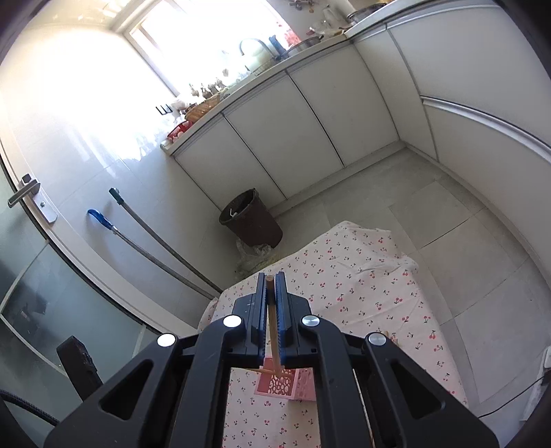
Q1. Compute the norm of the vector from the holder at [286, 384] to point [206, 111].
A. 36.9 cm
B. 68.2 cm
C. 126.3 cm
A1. C

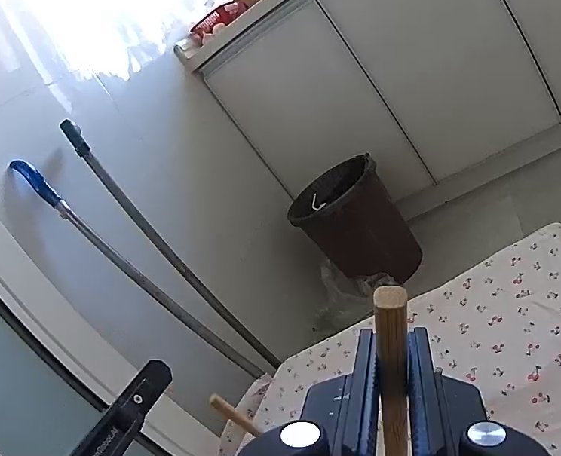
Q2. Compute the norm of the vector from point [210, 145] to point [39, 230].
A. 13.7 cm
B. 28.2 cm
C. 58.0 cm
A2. C

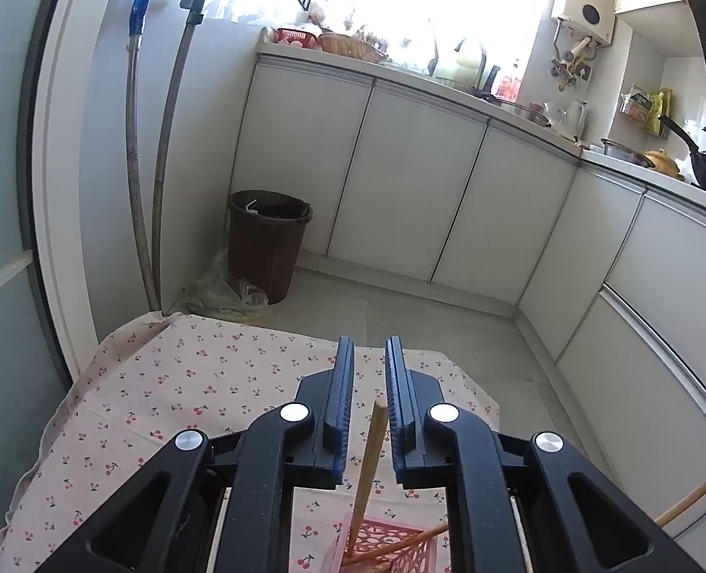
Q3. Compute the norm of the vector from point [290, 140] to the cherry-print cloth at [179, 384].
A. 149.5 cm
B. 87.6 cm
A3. B

